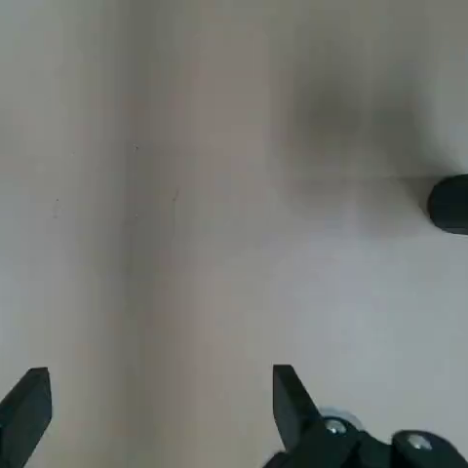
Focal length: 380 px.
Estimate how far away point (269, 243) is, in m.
0.617
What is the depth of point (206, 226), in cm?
61.6
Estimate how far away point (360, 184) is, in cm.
60.8
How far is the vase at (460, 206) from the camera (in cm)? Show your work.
Real size ≈ 8.7 cm
Edges: (460, 175), (460, 234)
Size in the image = 234 - 175 = 59 px
Depth = focal length * real size / size in the image = 380 * 8.7 / 59 = 56.0 cm
